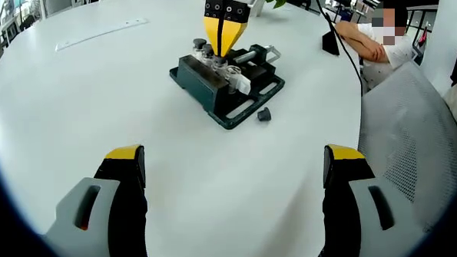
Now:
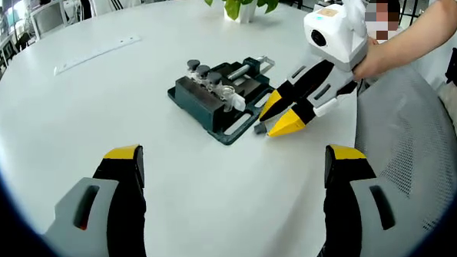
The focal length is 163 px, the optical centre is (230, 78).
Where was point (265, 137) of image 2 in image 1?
[268, 125]
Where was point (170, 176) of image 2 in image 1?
[164, 156]
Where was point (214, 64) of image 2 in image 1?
hidden
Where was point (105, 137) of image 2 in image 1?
[100, 112]
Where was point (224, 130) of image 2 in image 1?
[226, 114]
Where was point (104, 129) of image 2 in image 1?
[99, 104]
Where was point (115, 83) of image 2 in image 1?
[117, 60]
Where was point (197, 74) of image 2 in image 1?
[202, 53]
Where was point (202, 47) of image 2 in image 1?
hidden
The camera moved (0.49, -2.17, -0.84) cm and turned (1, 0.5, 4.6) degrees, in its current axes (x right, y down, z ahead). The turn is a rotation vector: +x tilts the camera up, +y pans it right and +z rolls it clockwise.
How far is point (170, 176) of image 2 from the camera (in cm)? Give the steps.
Same point in image 1: (164, 156)
Lens distortion: too large to triangulate
Depth ~ 15.2 cm
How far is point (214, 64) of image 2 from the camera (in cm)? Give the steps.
Same point in image 1: hidden, so can't triangulate
Depth ~ 36.8 cm
